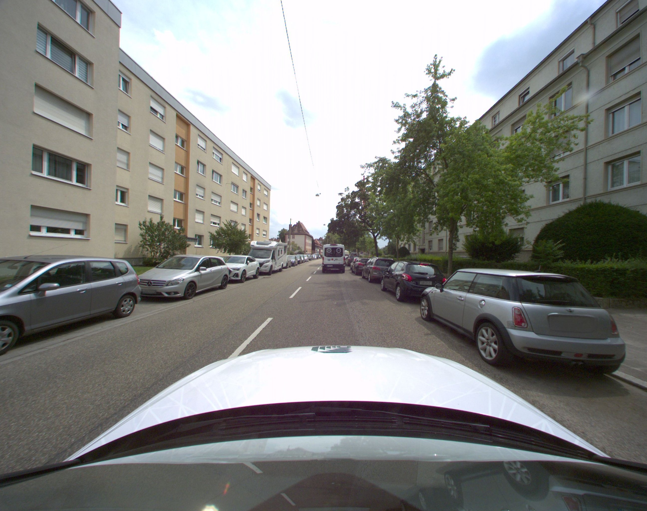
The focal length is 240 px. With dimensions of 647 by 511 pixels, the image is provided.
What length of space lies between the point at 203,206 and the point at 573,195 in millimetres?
32966

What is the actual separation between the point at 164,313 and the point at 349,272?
55.1ft

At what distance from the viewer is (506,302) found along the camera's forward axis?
11.6 ft

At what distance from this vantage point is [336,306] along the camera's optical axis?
7.22 m

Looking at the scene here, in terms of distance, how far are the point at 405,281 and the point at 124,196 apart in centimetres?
2167

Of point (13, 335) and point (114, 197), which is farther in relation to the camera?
point (114, 197)

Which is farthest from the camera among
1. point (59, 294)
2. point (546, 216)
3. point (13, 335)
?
point (546, 216)

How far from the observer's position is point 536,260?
10859mm

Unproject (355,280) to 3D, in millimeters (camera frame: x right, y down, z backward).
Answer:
(1736, 1636, -15084)

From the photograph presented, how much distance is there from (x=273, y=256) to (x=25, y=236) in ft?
42.1

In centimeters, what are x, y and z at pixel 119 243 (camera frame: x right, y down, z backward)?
(-1542, -77, -1787)

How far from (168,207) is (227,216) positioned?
11.3m

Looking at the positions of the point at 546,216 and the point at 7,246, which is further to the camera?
the point at 546,216

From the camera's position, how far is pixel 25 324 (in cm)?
411

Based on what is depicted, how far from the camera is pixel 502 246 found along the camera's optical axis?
635 inches

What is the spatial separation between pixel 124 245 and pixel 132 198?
3.74 meters

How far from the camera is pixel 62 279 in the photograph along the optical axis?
5.29 m

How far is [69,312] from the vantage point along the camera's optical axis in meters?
4.75

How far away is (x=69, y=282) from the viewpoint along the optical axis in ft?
16.9

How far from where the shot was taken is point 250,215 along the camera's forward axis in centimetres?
4299

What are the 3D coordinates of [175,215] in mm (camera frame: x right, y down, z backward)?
(-15190, -3753, -24144)

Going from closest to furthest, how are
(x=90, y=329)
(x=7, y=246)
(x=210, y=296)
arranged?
(x=90, y=329) → (x=210, y=296) → (x=7, y=246)

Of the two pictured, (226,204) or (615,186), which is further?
(226,204)
